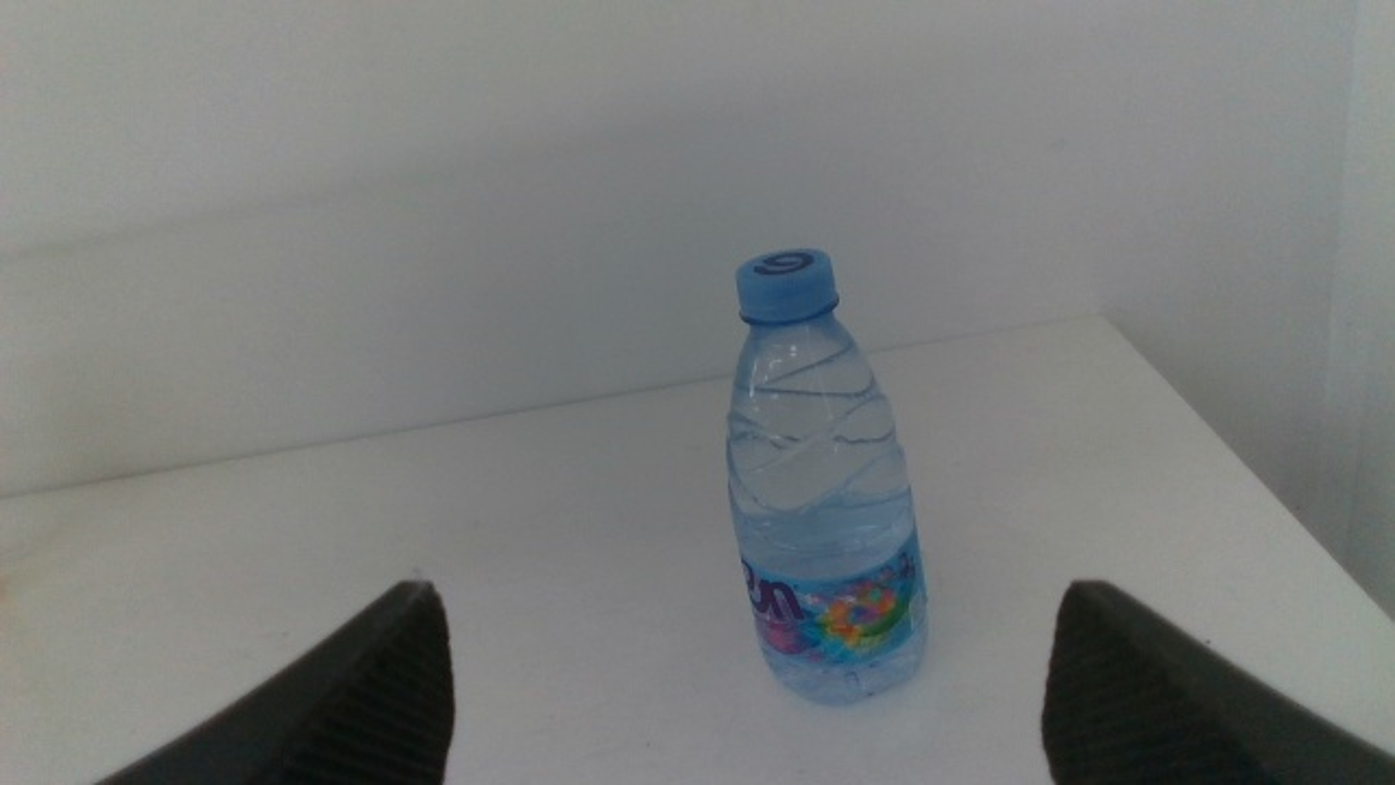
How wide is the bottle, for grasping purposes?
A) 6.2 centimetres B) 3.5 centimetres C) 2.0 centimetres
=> A
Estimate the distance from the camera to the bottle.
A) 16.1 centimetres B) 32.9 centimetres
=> B
